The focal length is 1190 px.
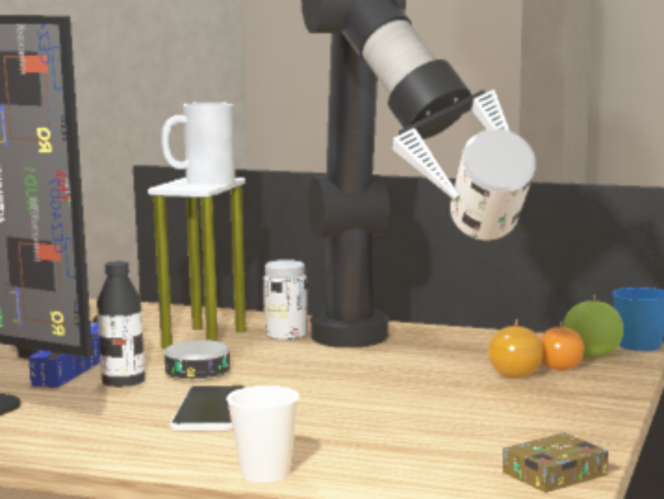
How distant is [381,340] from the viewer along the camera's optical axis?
68.08 inches

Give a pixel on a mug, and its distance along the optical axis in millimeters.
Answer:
(204,143), 1711 millimeters

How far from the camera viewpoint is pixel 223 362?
1.57m

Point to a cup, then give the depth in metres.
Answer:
(642, 316), 1.649 metres

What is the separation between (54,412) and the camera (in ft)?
4.75

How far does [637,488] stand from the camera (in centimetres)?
202.1

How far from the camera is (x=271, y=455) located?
3.945 ft

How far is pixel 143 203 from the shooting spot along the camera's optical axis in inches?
89.45

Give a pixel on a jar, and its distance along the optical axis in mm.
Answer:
(286,301), 1740 mm

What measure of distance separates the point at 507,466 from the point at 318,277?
99.7 centimetres

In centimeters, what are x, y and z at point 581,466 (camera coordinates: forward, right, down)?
(118.1, 25.2, 21.9)

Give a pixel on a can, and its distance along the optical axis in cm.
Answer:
(197,360), 155.4 cm

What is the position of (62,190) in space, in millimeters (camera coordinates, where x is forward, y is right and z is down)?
(1273, -278, -61)

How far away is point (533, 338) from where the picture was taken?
1.53 metres

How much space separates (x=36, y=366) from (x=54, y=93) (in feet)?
1.43

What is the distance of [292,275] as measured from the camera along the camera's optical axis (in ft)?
5.70

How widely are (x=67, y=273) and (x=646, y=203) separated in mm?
1027
